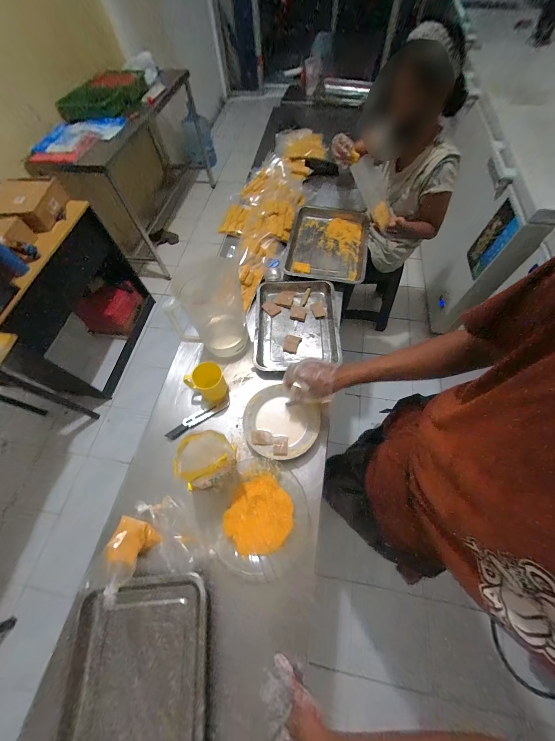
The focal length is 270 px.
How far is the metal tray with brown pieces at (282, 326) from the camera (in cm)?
84.5
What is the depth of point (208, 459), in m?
0.549
